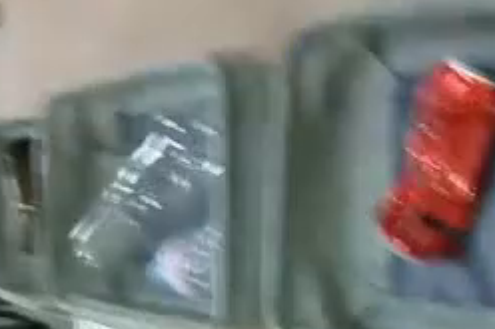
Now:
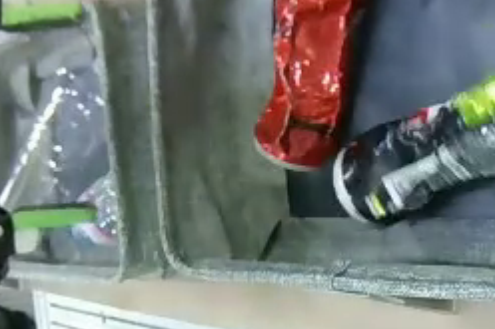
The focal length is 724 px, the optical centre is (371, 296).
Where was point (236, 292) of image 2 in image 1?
out of view
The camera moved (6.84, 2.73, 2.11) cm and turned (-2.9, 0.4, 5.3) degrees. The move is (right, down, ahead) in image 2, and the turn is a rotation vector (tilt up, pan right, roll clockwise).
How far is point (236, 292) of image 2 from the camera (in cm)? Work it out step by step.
In image 1: out of view, so can't triangulate
Estimated depth ≈ 56.4 cm
